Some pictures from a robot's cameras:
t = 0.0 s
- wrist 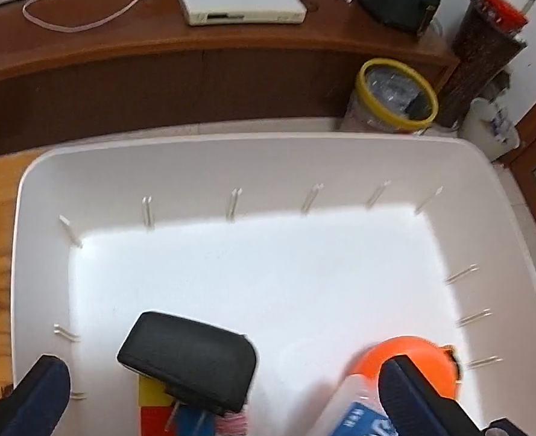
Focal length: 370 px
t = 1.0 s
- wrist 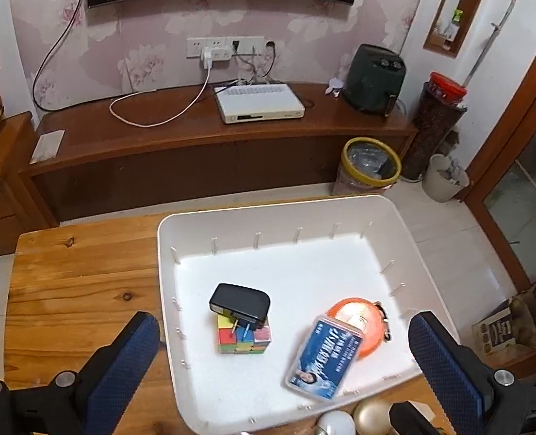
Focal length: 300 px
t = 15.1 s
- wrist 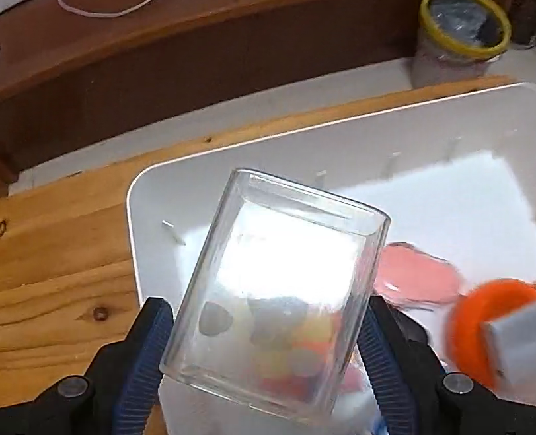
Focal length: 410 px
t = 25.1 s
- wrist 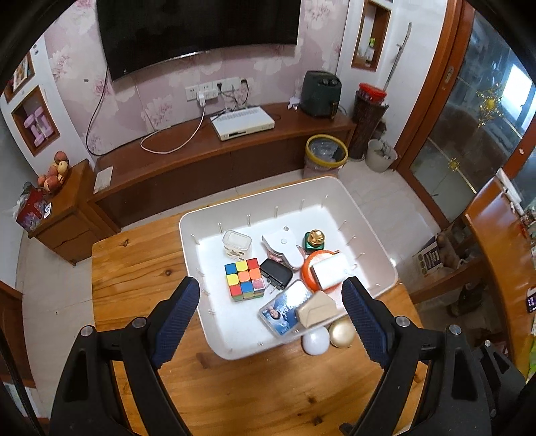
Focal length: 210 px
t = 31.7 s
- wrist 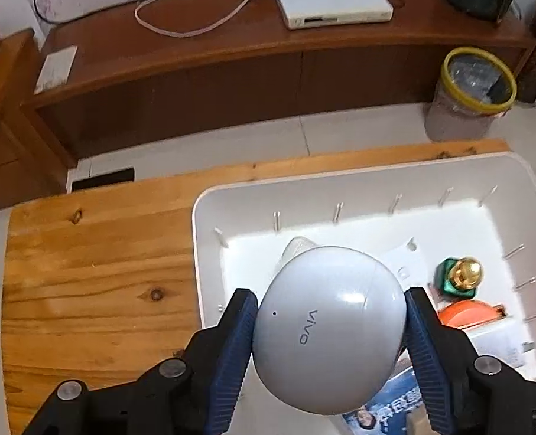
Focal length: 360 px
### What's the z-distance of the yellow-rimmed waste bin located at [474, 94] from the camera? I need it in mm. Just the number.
952

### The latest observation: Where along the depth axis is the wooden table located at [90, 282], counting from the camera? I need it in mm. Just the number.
344

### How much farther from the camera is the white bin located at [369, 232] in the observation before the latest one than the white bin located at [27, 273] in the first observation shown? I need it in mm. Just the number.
188

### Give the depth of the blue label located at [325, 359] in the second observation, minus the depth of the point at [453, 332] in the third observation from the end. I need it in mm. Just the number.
37

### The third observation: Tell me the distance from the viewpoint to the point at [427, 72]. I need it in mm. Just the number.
1046

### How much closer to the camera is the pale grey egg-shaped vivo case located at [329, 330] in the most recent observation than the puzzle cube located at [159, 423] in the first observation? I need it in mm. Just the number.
52

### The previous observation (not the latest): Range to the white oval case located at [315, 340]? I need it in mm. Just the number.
292

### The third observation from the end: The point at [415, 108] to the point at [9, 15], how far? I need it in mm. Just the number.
1257

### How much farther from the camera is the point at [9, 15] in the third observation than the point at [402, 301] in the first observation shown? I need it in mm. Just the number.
671

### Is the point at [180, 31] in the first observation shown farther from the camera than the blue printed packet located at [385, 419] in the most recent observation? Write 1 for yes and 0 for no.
1

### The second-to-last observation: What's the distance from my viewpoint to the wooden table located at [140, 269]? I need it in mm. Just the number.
357

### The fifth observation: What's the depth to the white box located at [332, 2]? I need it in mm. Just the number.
916

